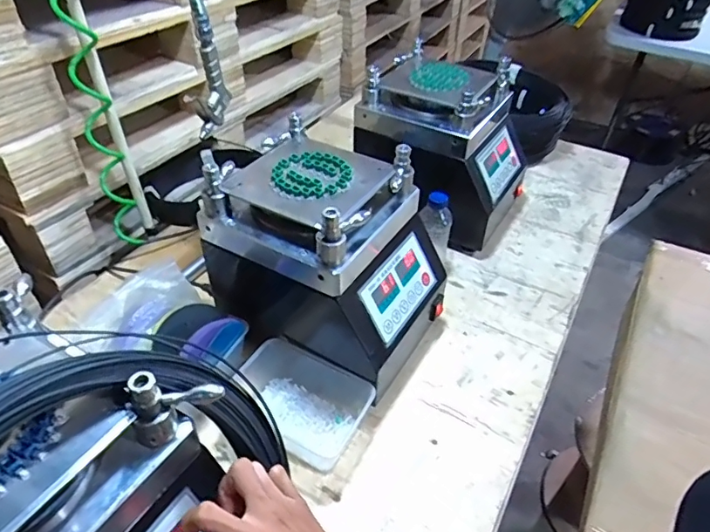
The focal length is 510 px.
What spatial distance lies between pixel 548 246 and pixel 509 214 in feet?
0.35

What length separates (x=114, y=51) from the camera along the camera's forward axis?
1.11m

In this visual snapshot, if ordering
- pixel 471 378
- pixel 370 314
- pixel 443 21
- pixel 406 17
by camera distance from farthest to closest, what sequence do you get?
pixel 443 21 → pixel 406 17 → pixel 471 378 → pixel 370 314

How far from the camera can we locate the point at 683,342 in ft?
3.52

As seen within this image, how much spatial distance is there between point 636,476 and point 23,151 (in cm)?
114.4

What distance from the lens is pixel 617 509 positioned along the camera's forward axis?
0.85 m

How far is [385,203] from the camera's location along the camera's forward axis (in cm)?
71.3

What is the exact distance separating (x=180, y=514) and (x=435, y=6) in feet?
7.52

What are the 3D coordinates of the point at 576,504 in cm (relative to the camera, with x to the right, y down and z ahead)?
(59.9, 64.7, 139.4)

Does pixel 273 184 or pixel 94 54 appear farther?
pixel 94 54

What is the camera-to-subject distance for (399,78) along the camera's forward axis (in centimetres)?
92.0

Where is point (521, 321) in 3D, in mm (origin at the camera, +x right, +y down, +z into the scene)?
(282, 94, 872)

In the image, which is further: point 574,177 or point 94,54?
point 574,177

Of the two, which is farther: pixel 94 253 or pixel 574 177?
pixel 574 177

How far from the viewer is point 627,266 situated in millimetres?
2328

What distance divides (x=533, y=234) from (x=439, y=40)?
167.5 centimetres

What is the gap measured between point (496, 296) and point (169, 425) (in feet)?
2.11

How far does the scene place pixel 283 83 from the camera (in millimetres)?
1446

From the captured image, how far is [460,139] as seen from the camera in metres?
0.87

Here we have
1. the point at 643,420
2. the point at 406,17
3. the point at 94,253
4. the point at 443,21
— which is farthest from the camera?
the point at 443,21

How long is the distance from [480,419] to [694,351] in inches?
24.21

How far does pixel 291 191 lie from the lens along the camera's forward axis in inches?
25.30

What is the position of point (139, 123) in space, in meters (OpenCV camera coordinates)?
(-0.513, -0.340, 1.227)
